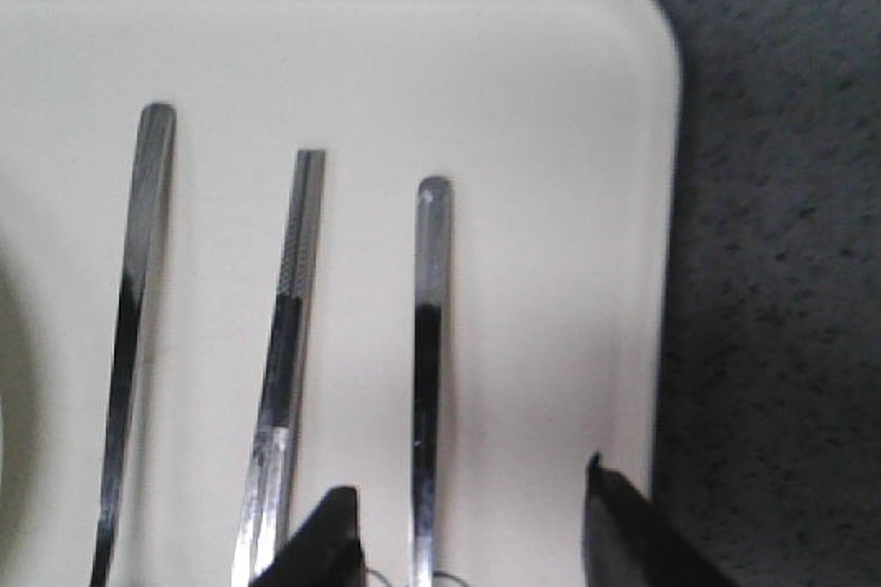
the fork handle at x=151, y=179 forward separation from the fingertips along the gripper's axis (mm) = 130
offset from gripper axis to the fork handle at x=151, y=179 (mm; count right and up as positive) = [-91, 26]
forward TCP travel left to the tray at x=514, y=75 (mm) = 131
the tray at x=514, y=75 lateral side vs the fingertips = right
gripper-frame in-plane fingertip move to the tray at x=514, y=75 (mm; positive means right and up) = [11, 55]
